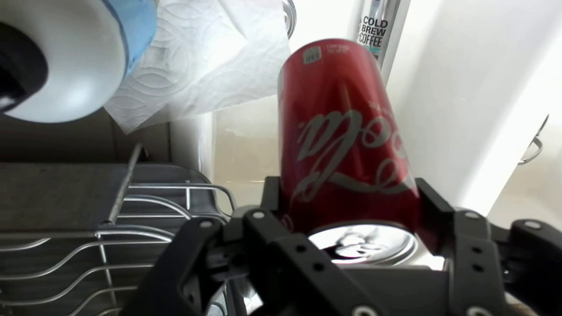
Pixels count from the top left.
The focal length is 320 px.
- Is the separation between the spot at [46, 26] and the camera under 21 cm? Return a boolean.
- True
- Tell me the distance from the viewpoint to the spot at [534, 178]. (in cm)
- 72.2 cm.
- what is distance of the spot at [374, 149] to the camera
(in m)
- 0.138 m.
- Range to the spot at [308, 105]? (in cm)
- 15.4 cm.
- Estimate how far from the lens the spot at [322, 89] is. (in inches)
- 6.1 in.
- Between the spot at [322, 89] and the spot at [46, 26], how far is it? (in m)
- 0.112 m.
